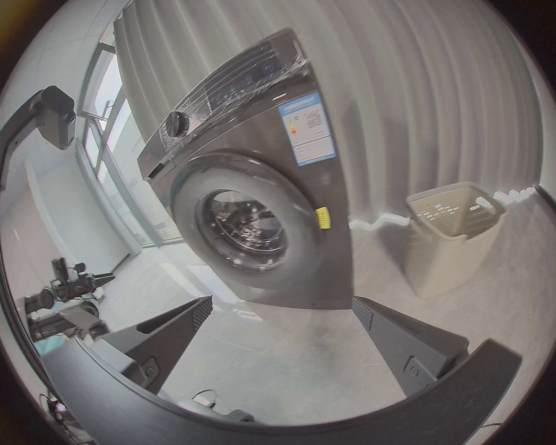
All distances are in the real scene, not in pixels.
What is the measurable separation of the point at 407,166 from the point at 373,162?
20.4 centimetres

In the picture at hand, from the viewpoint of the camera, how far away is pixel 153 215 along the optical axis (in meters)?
1.859

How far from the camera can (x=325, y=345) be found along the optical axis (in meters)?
0.459

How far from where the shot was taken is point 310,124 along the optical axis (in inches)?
8.47

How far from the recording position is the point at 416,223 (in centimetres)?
38.5

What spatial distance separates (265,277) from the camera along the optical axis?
1.721 ft

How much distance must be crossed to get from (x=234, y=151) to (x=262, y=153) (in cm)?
6.2

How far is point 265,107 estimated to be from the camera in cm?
21.4

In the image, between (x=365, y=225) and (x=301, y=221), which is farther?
(x=365, y=225)

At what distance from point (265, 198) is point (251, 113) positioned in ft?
0.573

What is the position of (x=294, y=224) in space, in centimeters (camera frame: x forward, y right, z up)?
(35.5, 3.7, -0.6)

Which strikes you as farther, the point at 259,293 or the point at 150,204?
the point at 150,204

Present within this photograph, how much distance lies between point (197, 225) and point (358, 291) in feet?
2.354

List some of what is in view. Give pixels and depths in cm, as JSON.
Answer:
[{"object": "yellow tag", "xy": [322, 219], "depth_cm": 31.8}]

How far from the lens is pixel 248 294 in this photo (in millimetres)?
696

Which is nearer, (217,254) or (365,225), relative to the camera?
(217,254)

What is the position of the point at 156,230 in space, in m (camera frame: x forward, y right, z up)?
(2.075, -2.025, -0.149)

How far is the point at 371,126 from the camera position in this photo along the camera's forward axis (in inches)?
23.37
